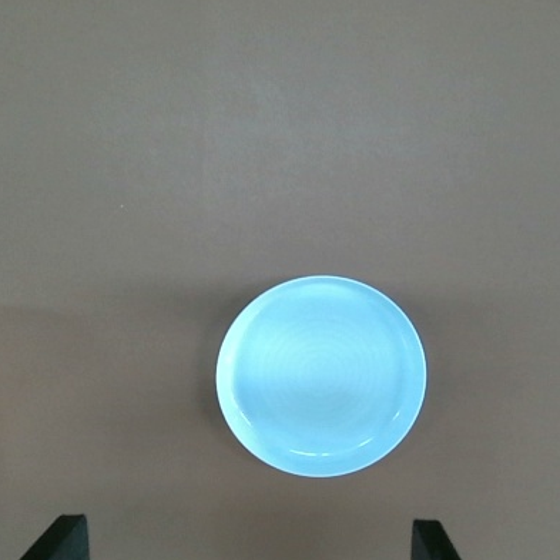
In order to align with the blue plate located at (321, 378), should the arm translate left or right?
Right, that's it.
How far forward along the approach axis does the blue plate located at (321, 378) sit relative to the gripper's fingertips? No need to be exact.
Looks like 0.34 m.
